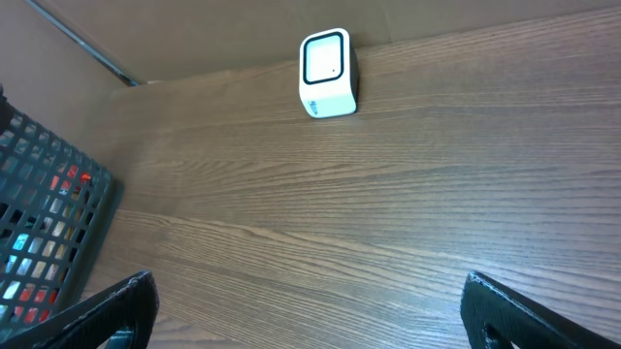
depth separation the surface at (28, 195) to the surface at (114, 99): 44.5 cm
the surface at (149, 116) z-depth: 82.0 cm
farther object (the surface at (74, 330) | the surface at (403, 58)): the surface at (403, 58)
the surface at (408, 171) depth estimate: 44.5 cm
